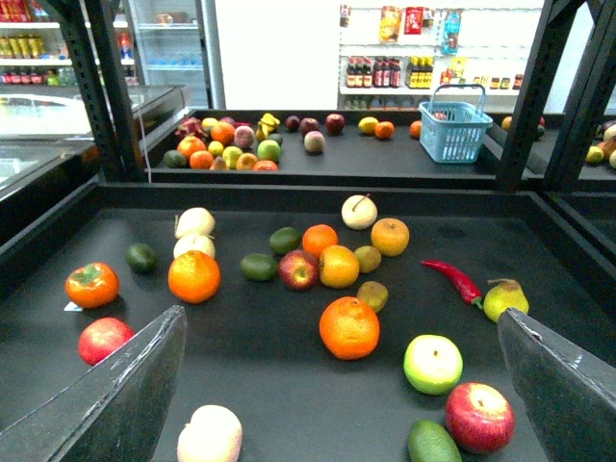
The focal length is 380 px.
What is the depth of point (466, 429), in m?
0.472
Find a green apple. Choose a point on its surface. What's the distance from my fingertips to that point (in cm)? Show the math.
Where the fingertips would meet: at (337, 321), depth ≈ 10.0 cm
Green apple: at (432, 363), depth ≈ 54.6 cm
Forward = object depth − fingertip depth = 54.6 − 10.0 = 44.6 cm
Right of the fingertips ≈ 17.1 cm
Down from the fingertips ≈ 16.0 cm
Distance = √(forward² + right² + down²) = √(44.6² + 17.1² + 16.0²) = 50.4 cm
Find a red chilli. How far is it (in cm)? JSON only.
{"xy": [467, 287], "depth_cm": 74.8}
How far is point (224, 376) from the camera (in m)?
0.598
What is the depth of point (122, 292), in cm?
76.4
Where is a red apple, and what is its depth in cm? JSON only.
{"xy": [478, 416], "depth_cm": 47.0}
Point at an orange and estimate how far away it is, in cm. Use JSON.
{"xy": [349, 326], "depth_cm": 58.5}
